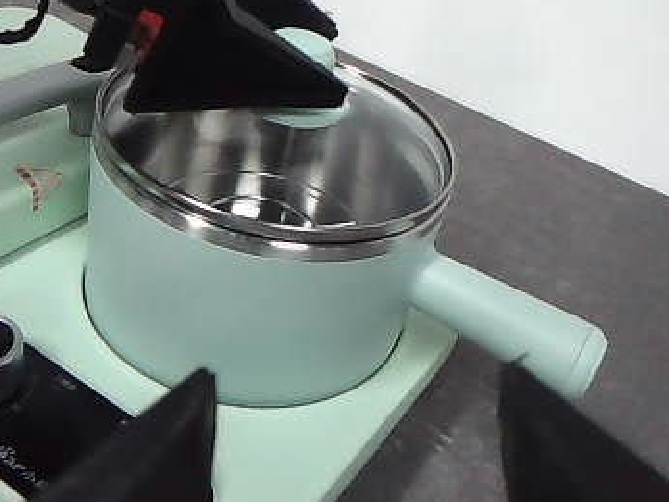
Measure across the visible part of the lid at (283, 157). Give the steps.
Physical size ≈ 15.1 cm
Edge pixels: (99, 157), (452, 157)
Size in pixels = 452 - 99 = 353 px
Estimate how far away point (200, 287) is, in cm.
32.9
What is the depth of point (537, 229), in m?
0.638
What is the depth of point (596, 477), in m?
0.088
